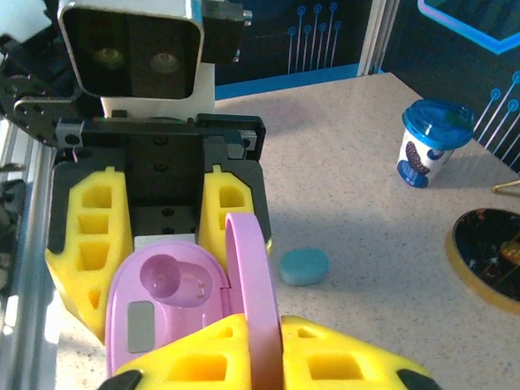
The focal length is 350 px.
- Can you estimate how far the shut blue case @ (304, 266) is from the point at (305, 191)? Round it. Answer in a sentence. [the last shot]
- The 3D distance between the point at (305, 191) and the shut blue case @ (304, 266) comes to 15 centimetres.
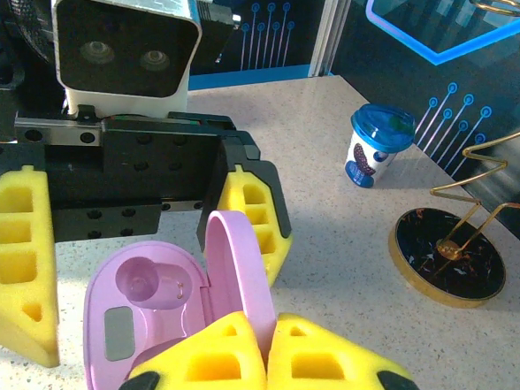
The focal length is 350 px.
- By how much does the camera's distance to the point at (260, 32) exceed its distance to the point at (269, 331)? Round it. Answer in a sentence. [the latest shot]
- Subtracting the depth of the point at (269, 331) from that of the point at (260, 32) gives 69 centimetres.
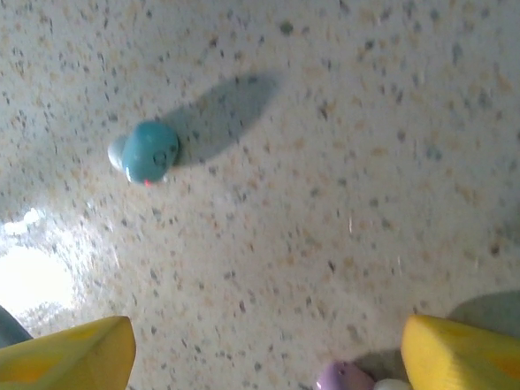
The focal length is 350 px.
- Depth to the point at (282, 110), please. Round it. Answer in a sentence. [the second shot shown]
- The distance from the camera to the point at (282, 110) comes out to 70 centimetres.
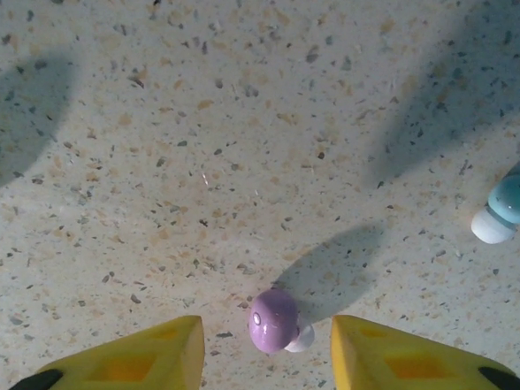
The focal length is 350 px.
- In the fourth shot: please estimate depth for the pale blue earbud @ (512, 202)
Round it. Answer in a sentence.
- The camera is separated from the pale blue earbud @ (512, 202) by 10 centimetres.
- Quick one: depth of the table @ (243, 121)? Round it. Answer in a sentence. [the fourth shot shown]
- The distance from the camera to the table @ (243, 121) comes out to 10 centimetres.
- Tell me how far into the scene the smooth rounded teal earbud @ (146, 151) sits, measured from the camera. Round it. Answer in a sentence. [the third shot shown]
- The camera depth at the smooth rounded teal earbud @ (146, 151) is 11 centimetres.
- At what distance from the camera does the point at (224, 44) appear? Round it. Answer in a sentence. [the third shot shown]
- As far as I can tell, the point at (224, 44) is 10 centimetres from the camera.
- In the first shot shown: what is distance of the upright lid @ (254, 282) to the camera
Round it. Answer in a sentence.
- Measured from the camera, the upright lid @ (254, 282) is 9 centimetres away.
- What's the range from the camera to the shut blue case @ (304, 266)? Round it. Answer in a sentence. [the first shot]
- Seen from the camera, the shut blue case @ (304, 266) lies at a depth of 41 centimetres.
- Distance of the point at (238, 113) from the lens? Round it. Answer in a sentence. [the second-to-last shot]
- The photo places the point at (238, 113) at a depth of 10 centimetres.
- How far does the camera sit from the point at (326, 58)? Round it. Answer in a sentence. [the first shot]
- The estimated depth of the point at (326, 58) from the camera is 82 centimetres.
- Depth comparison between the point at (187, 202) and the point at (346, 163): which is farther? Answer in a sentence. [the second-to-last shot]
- Comparing how far the point at (187, 202) and the point at (346, 163) are from the camera, the farther is the point at (187, 202).
